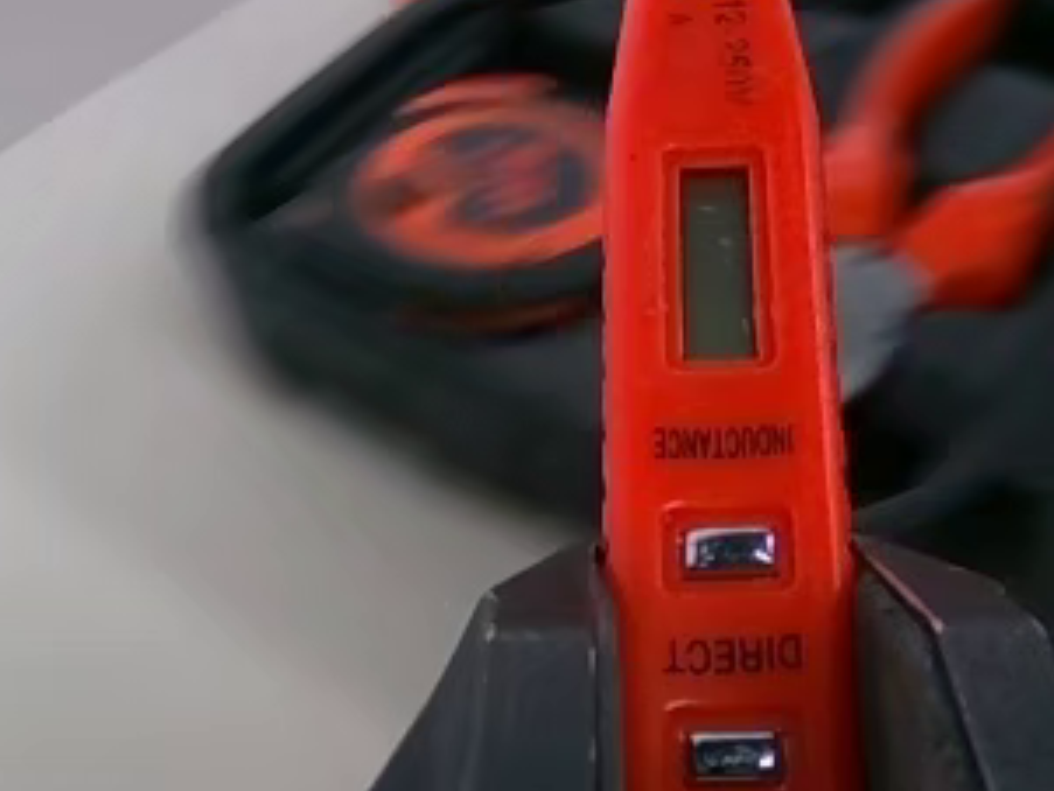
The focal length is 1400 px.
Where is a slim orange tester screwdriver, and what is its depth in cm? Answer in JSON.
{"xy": [702, 271], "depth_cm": 9.8}
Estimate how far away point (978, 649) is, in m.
0.078
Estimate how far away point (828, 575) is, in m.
0.091
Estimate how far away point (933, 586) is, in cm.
8.8
